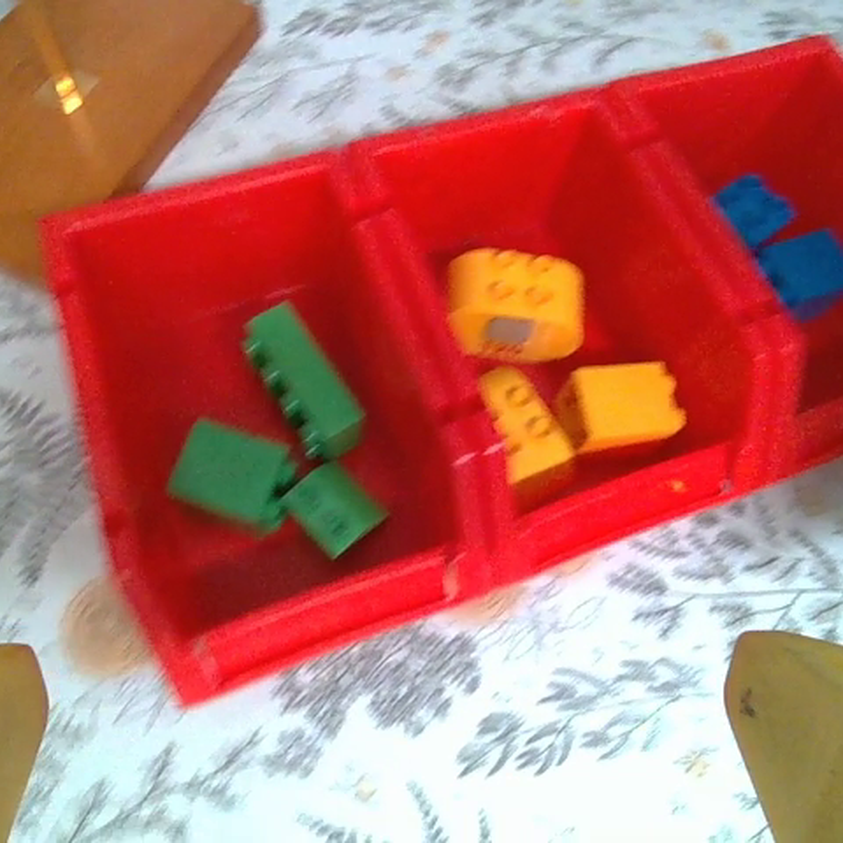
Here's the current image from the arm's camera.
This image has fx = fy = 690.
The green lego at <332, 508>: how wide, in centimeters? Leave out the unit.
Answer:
3.2
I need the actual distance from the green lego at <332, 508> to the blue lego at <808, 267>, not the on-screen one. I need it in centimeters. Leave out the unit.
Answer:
25.1
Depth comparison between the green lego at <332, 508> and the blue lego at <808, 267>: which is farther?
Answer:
blue lego
